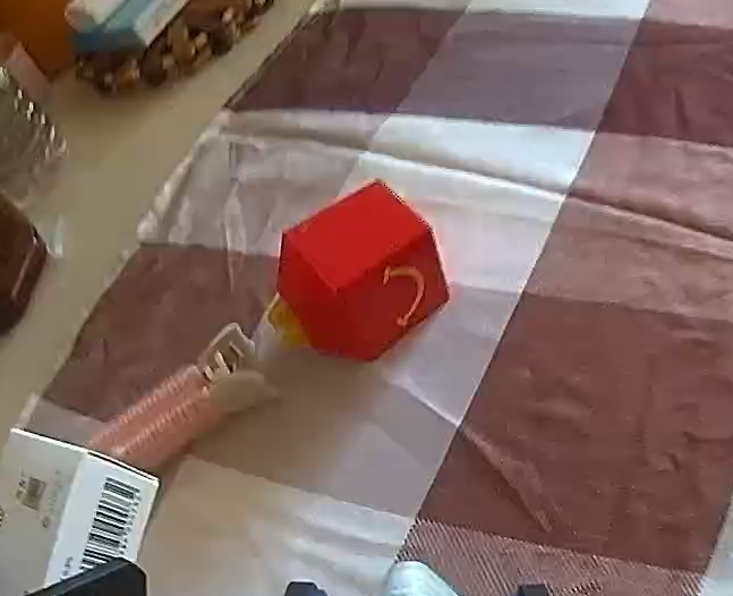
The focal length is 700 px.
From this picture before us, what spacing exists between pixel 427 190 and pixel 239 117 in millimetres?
140

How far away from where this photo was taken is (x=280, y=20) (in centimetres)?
45.3

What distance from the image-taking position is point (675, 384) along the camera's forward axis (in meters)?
0.242

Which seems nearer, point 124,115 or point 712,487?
point 712,487

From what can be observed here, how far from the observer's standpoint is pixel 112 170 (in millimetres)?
418

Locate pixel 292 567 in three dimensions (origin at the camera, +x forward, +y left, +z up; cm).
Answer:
(24.8, 2.9, -10.1)

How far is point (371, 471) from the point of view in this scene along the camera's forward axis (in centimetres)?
26.0

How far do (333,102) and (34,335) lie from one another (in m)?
0.211

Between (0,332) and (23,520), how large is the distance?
0.252 meters

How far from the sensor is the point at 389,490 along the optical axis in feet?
0.831

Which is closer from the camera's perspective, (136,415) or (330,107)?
(136,415)

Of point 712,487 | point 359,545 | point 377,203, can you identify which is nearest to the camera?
point 712,487

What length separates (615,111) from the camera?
0.323m

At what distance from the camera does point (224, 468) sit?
0.279 metres

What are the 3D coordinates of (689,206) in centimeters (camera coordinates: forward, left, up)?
(28.2, -14.0, 4.4)

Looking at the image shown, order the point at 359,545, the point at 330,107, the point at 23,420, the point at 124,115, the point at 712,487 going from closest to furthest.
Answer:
the point at 712,487
the point at 359,545
the point at 23,420
the point at 330,107
the point at 124,115

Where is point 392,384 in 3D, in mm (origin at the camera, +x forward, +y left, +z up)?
(277, -10, -35)

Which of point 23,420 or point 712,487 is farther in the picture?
point 23,420

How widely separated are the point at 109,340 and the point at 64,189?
0.145 meters

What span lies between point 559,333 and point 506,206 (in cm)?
7.0

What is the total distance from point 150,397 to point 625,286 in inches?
7.98

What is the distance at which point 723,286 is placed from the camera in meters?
0.258

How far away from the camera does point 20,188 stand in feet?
1.359
